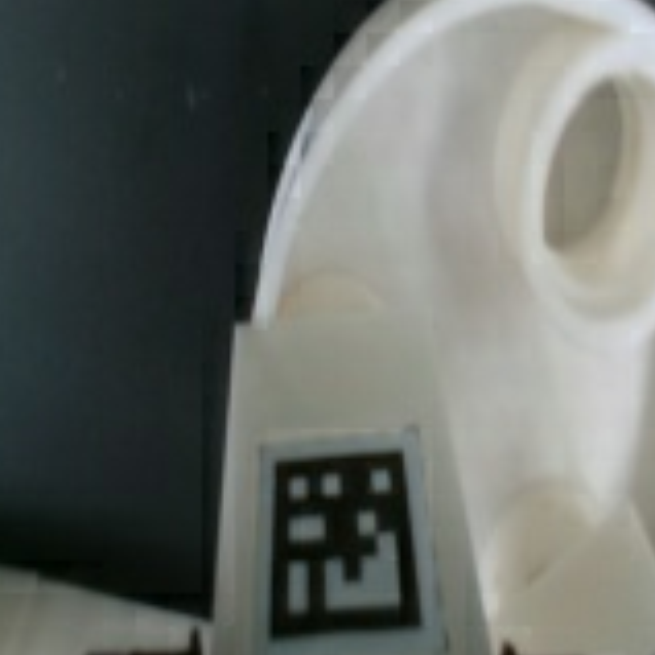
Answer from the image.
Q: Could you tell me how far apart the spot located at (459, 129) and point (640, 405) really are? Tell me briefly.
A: Straight-line distance, the spot located at (459, 129) to point (640, 405): 5.5 centimeters.
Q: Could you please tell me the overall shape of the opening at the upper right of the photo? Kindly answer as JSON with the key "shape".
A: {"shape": "oval"}
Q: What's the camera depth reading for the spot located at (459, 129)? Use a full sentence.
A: Relative to the camera, the spot located at (459, 129) sits at a depth of 13.5 centimeters.
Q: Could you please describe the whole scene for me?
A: This is a blurry close-up of a pale, curved object with a raised ring around an opening, set against a dark background. In front of it is a pale piece carrying a black-and-white patterned marker. Other pale surfaces are partly visible along the bottom of the photo.
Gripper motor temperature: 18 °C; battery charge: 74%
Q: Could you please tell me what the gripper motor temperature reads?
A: The gripper motor temperature reads 18 °C.
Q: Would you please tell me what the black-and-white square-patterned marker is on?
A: On a pale, flat-faced piece
